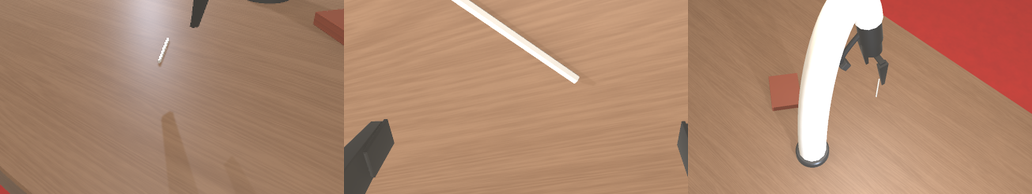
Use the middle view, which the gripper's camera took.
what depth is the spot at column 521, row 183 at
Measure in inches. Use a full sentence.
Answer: The spot at column 521, row 183 sits 9.5 inches from the camera.
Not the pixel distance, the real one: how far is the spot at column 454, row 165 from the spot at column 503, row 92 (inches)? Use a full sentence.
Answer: The estimated distance from the spot at column 503, row 92 to the spot at column 454, row 165 is 2.7 inches.
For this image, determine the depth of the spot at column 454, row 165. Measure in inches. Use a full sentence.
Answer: Seen from the camera, the spot at column 454, row 165 lies at a depth of 9.5 inches.
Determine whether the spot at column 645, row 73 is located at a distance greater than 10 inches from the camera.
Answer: no
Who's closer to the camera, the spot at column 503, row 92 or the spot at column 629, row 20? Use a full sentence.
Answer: Between the spot at column 503, row 92 and the spot at column 629, row 20, the one more in the foreground is the spot at column 629, row 20.
